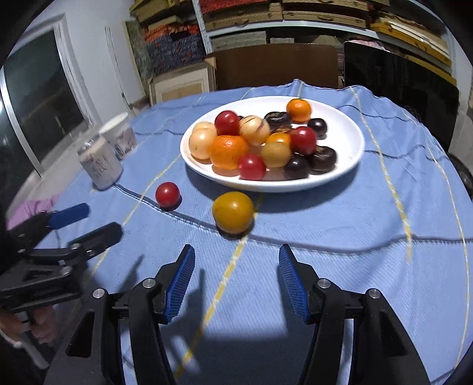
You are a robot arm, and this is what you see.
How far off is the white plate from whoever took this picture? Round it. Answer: About 21 cm
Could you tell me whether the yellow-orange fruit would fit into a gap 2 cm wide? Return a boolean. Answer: False
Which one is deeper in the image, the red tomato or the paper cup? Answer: The paper cup
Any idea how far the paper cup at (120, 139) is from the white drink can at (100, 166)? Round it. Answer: About 8 cm
